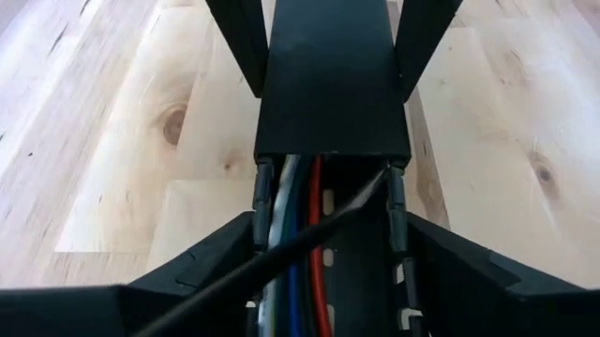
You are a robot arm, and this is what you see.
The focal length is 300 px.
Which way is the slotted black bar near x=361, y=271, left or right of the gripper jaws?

Right.

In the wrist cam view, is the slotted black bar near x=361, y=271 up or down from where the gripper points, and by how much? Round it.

Down: 2cm.

